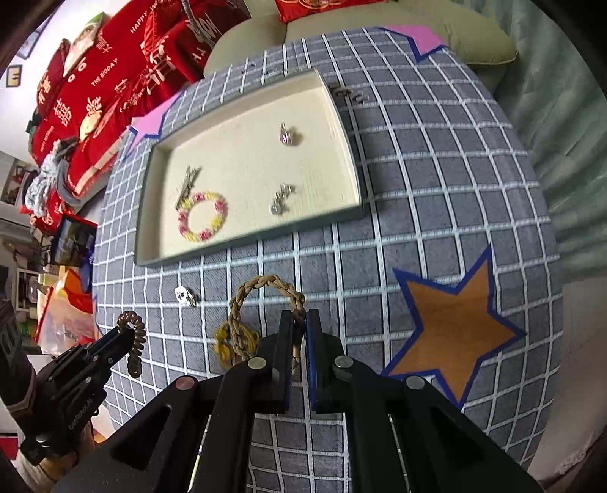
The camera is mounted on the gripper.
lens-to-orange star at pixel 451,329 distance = 16.9 cm.
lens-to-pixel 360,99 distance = 23.5 cm.
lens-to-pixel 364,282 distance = 20.2 cm.
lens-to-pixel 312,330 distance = 9.7 cm.
